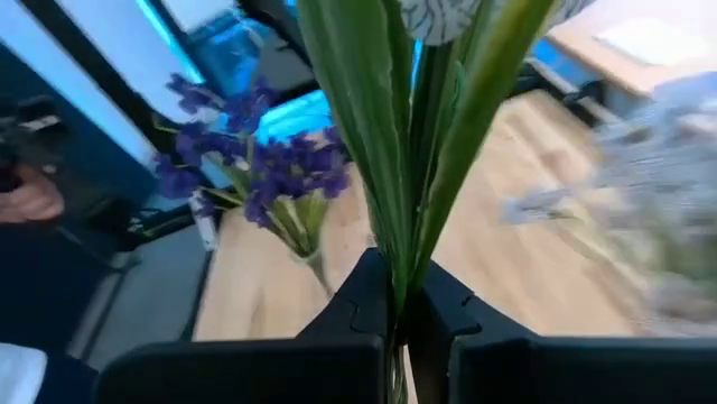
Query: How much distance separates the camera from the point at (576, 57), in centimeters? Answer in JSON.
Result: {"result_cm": 78.1}
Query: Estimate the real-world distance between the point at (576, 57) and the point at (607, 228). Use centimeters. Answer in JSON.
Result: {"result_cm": 48.7}
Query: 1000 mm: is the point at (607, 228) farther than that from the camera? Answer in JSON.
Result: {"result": false}
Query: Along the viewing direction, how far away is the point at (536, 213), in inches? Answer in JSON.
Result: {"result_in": 20.7}
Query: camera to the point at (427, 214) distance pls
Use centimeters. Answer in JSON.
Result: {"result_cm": 8.2}
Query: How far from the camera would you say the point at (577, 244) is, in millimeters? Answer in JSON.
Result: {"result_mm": 471}
